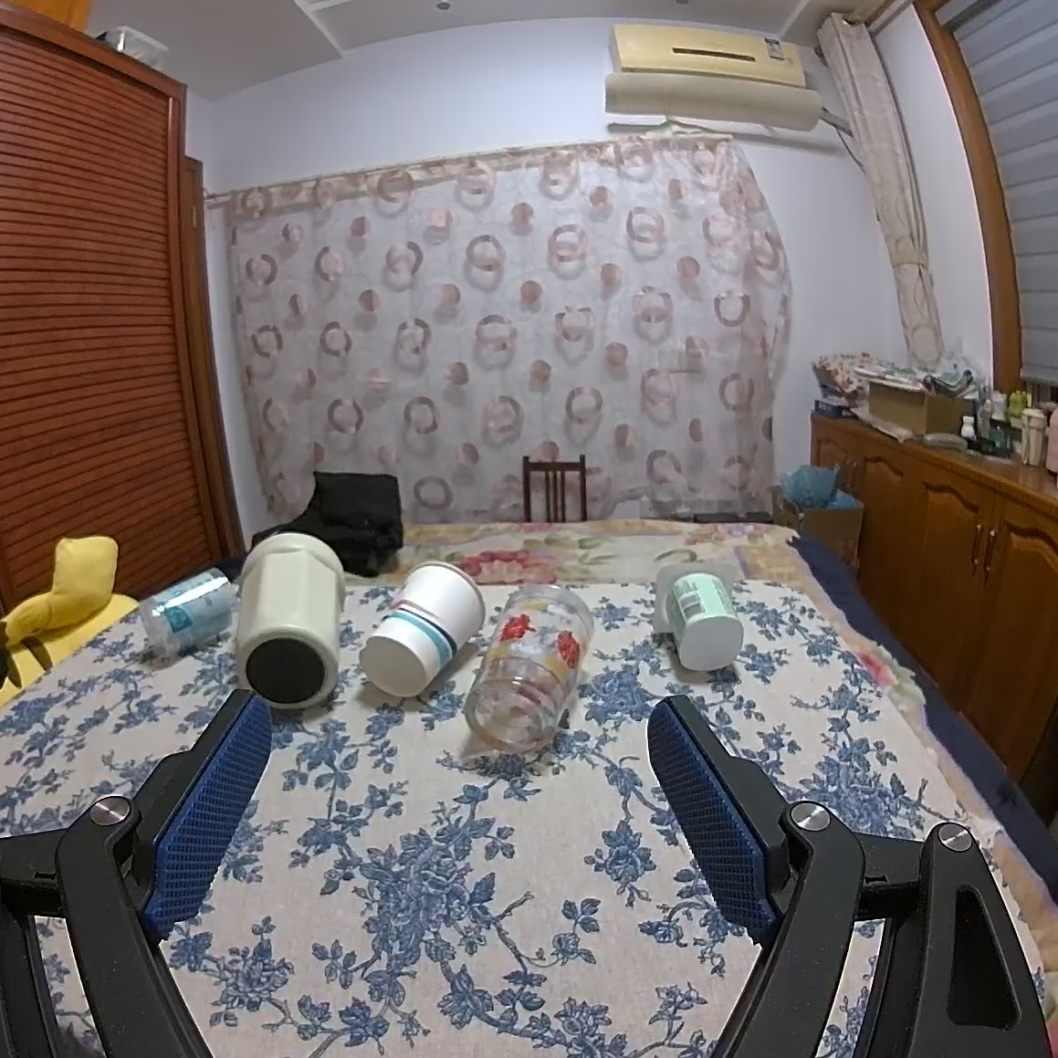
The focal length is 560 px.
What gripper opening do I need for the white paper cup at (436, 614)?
Approximately 5.1 centimetres
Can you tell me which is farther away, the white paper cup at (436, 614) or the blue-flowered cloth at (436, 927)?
The white paper cup
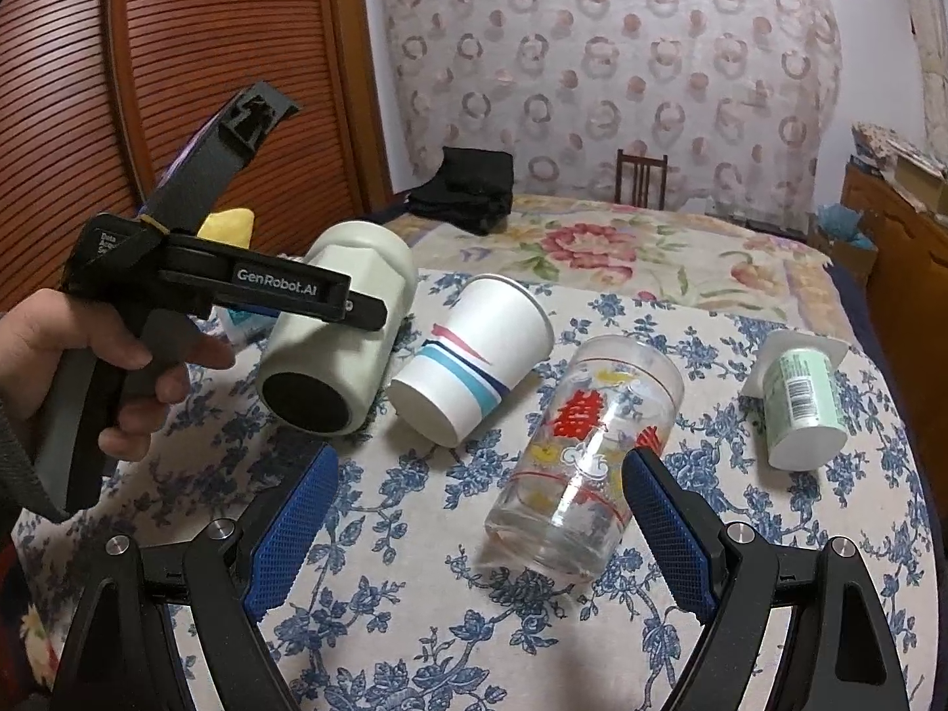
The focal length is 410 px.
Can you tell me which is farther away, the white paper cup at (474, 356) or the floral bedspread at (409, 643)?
The white paper cup
